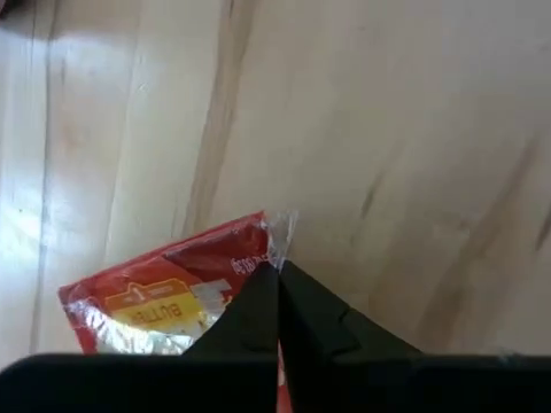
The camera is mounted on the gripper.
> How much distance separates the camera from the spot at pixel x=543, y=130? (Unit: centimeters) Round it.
12 cm
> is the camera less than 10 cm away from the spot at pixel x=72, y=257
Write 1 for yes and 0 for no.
0
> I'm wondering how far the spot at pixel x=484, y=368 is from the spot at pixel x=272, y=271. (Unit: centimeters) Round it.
7 cm
